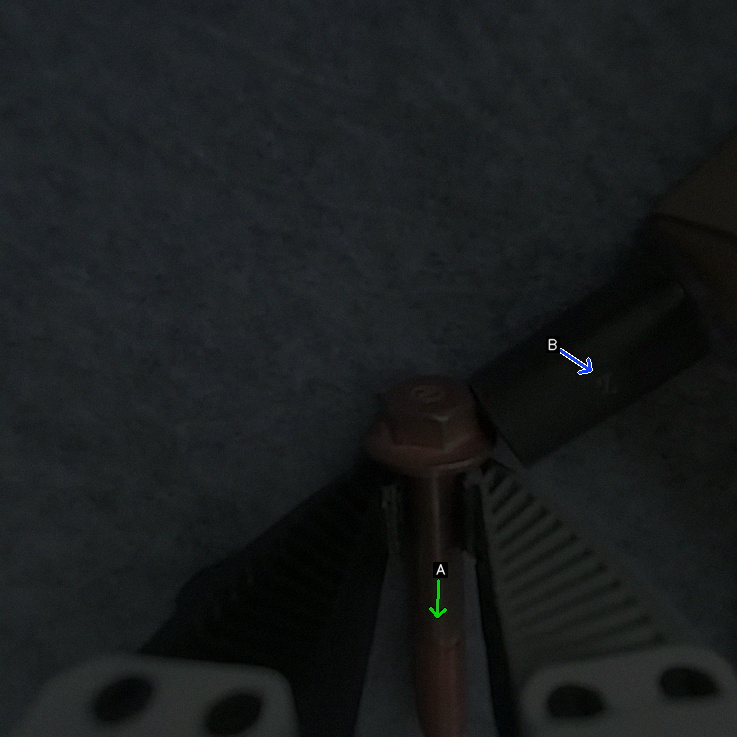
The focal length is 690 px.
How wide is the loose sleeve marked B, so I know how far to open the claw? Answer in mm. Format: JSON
{"answer_mm": 17}
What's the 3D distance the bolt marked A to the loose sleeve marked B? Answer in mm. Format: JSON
{"answer_mm": 49}
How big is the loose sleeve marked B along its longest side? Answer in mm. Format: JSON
{"answer_mm": 35}
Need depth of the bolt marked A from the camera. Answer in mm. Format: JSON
{"answer_mm": 118}
